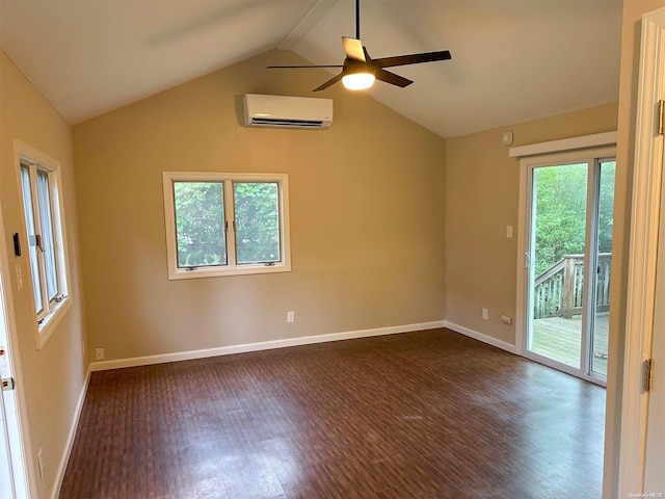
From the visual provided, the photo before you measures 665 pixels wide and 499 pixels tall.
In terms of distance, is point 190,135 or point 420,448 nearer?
point 420,448

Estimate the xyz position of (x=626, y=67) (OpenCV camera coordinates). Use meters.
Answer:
(0.96, -0.60, 1.37)

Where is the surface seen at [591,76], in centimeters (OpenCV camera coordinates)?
(199, -133, 322)

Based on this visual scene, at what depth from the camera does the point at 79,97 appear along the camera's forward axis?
3115mm

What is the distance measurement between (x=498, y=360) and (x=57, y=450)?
12.5ft

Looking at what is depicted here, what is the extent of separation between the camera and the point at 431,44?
354 cm

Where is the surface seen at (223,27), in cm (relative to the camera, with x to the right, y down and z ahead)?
(-79, -161, 305)

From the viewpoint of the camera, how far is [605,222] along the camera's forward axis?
362 centimetres

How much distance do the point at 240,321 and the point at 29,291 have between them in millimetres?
2658

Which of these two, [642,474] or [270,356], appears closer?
[642,474]

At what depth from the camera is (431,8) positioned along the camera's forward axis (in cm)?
312

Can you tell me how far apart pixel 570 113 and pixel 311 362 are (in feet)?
11.2

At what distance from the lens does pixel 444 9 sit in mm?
3086

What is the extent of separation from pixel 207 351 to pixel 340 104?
3.15 m

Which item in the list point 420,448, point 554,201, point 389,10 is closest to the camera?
point 420,448

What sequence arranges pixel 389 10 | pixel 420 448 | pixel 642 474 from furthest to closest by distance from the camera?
1. pixel 389 10
2. pixel 420 448
3. pixel 642 474

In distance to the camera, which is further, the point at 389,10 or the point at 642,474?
the point at 389,10

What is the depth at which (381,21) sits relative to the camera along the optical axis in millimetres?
3482

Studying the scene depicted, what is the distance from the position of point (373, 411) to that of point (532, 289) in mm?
2194

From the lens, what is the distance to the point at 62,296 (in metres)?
3.15

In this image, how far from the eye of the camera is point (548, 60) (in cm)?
325

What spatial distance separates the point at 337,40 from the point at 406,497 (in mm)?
3796

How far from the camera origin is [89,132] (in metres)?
3.96
